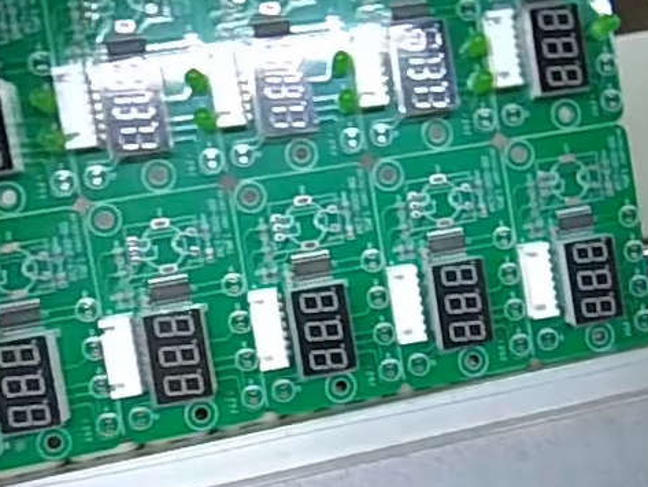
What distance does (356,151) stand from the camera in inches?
8.12

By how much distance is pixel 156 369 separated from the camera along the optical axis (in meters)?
0.198

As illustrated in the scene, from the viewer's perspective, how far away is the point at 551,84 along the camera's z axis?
202mm

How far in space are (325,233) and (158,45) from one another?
0.063 metres

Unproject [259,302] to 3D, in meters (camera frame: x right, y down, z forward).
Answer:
(-0.016, 0.015, 0.200)

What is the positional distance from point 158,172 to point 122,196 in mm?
11

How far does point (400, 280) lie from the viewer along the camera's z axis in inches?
8.01

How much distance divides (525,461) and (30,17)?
168mm

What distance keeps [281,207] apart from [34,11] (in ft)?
0.253

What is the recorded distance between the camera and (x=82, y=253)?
20.3 centimetres

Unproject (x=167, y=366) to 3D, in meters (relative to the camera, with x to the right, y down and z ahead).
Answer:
(-0.038, 0.031, 0.198)

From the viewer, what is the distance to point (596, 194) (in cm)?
20.9

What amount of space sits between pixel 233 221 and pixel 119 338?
0.040 meters

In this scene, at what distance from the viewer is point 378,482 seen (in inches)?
7.75

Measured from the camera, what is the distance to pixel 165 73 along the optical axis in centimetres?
20.1

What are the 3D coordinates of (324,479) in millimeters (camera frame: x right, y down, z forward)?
(0, 59, 196)

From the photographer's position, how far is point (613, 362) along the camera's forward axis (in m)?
0.208

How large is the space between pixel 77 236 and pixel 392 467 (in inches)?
3.87
